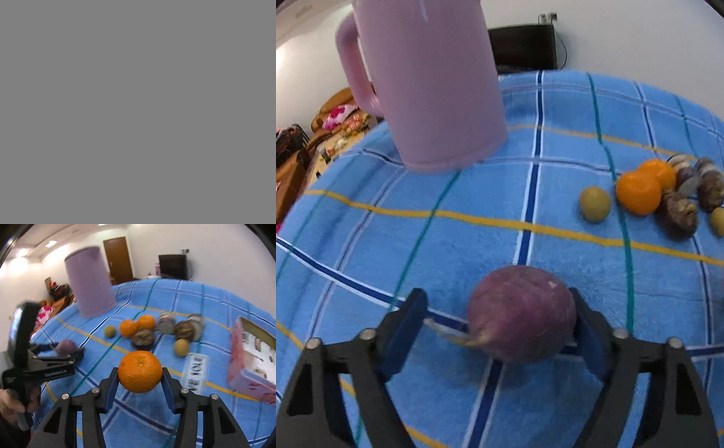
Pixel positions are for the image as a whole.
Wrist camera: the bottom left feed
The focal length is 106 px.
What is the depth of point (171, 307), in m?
0.267
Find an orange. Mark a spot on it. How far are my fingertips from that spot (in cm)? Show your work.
Where the fingertips would meet: at (140, 372), depth ≈ 12.9 cm
Orange: at (140, 371), depth ≈ 9.4 cm
Ahead = object depth − fingertip depth = 9.4 − 12.9 = -3.5 cm
Right of the fingertips ≈ 0.0 cm
Down from the fingertips ≈ -1.0 cm
Total distance = √(ahead² + right² + down²) = √((-3.5)² + 0.0² + (-1.0)²) = 3.6 cm
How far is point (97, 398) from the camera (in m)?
0.067
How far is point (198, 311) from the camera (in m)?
0.233
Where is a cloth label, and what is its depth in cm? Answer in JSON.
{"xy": [196, 374], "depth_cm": 13.5}
